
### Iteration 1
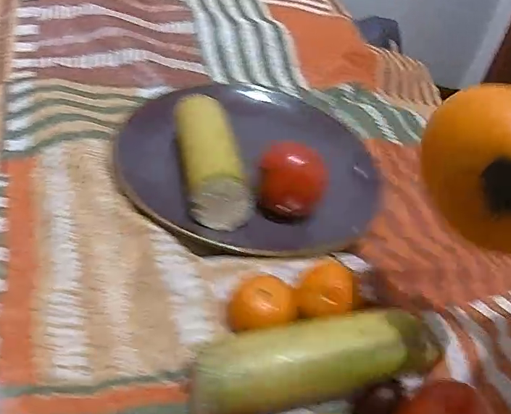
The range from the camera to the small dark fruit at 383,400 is 0.19m.
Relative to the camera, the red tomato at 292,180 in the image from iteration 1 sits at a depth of 0.28m.

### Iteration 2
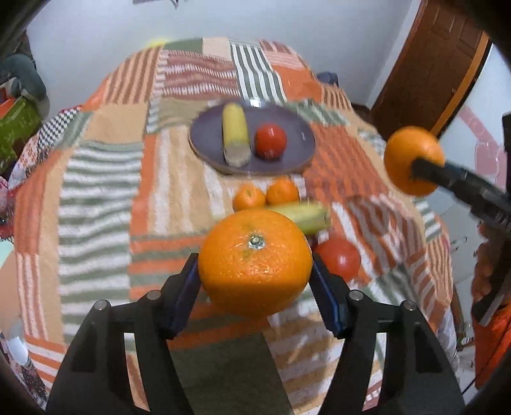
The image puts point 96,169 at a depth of 0.21m.

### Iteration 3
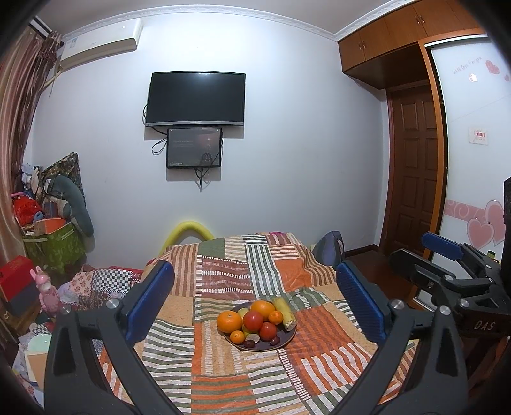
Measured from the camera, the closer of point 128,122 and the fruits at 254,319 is the fruits at 254,319.
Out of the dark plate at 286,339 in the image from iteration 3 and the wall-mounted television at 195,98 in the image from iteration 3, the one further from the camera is the wall-mounted television.
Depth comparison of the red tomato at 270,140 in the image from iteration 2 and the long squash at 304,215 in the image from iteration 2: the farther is the red tomato.

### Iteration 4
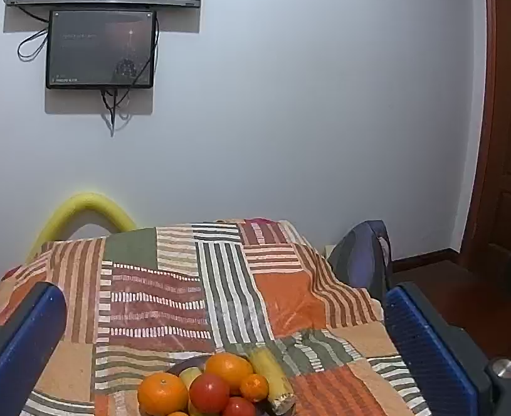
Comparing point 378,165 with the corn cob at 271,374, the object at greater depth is point 378,165.
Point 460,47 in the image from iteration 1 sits 2.02m from the camera.
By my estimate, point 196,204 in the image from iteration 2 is 0.22m from the camera.
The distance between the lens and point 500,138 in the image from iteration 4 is 1.94m.
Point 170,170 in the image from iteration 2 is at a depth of 0.24m.
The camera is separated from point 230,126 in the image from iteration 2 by 0.26m.
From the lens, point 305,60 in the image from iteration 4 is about 1.57m away.
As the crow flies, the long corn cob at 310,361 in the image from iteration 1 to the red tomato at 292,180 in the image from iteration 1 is 0.13m.
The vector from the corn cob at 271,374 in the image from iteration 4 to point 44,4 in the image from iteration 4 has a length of 1.36m.
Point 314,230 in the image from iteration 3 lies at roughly 1.82m from the camera.
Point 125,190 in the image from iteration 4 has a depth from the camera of 1.46m.
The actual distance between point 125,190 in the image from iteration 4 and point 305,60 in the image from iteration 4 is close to 0.93m.
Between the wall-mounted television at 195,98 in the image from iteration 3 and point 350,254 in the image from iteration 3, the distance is 2.21m.
